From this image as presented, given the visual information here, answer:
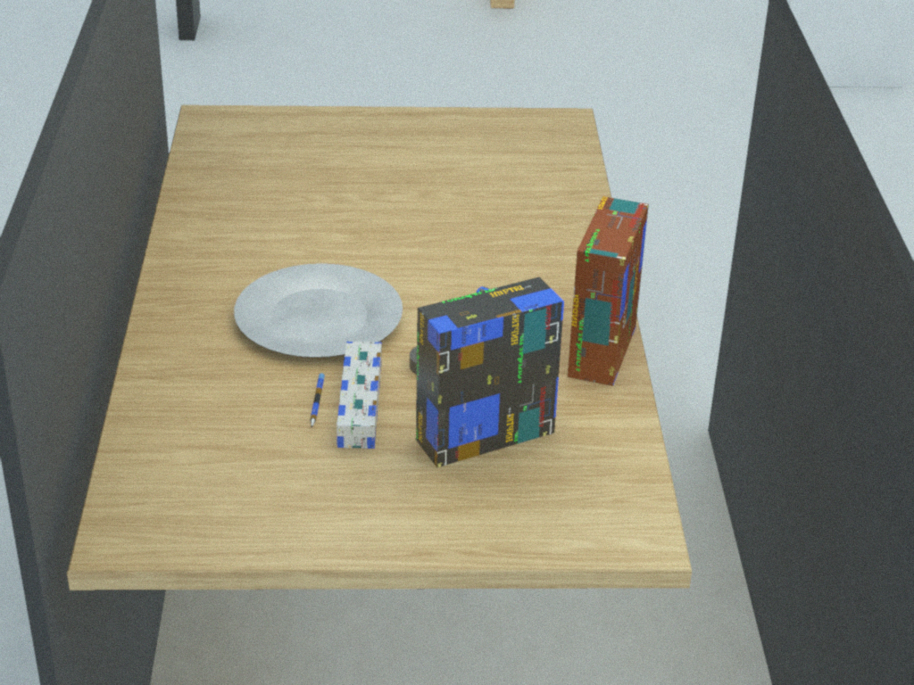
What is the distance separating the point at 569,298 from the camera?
7.624ft

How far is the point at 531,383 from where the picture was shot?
200.0cm

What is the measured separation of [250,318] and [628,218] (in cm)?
53.7

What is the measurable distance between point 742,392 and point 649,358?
0.535 meters

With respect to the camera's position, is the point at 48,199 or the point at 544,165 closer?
the point at 48,199

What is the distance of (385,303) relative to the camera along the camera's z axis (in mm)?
2280

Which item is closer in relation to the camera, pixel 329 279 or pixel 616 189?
pixel 329 279

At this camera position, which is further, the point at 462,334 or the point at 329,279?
the point at 329,279

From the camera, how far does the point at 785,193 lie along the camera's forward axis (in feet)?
8.534

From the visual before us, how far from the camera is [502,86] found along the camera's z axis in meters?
4.496

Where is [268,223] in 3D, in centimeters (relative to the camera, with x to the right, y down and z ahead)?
(-28.7, -18.1, 247.5)

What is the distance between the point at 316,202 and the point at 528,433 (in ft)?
2.183

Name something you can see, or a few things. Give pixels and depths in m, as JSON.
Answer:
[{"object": "pen", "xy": [317, 399], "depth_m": 2.100}, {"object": "box", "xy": [359, 395], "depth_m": 2.061}]

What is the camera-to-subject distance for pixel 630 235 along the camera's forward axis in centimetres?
208.6

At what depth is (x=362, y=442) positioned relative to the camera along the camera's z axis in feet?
6.647

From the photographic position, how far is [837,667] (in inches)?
90.11

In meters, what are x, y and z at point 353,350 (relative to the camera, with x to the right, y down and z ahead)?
(-0.137, 0.010, 2.143)

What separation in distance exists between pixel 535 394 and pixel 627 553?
0.797ft
